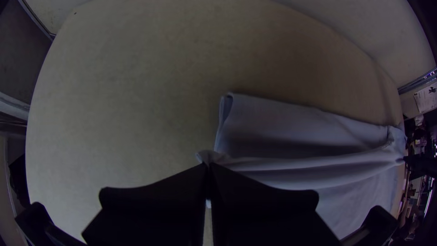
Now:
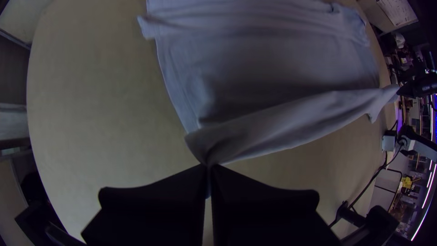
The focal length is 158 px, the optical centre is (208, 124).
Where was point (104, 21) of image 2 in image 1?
[146, 106]
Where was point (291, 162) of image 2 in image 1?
out of view
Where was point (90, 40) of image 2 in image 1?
[119, 130]
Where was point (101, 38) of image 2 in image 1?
[137, 139]
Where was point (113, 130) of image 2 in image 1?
out of view
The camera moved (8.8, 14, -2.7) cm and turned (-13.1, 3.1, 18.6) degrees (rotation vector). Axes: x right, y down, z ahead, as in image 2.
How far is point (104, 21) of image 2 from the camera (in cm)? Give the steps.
Same point in image 1: (146, 106)
Lens distortion: too large to triangulate
Depth ≈ 17.2 cm
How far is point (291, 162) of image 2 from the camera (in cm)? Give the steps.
Same point in image 1: out of view, so can't triangulate
Depth ≈ 21.0 cm
